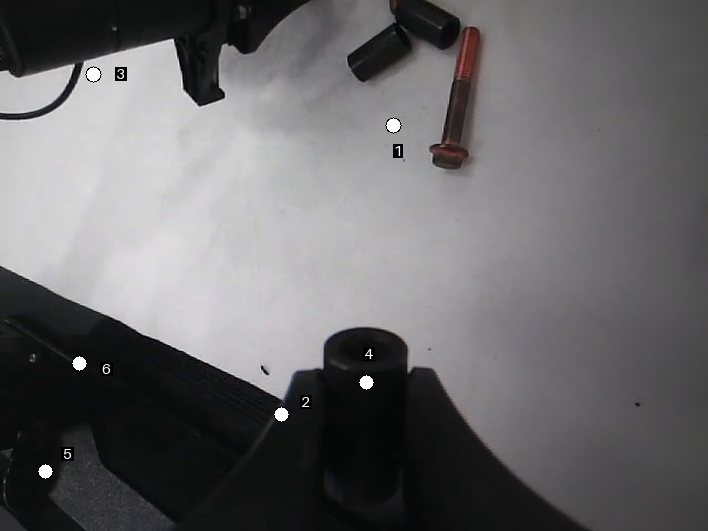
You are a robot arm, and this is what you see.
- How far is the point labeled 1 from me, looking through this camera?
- 0.32 metres
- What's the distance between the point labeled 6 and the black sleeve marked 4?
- 0.44 metres
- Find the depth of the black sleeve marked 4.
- 0.10 metres
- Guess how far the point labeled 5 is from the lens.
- 0.48 metres
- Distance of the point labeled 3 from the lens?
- 0.49 metres
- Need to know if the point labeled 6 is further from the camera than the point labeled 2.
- yes
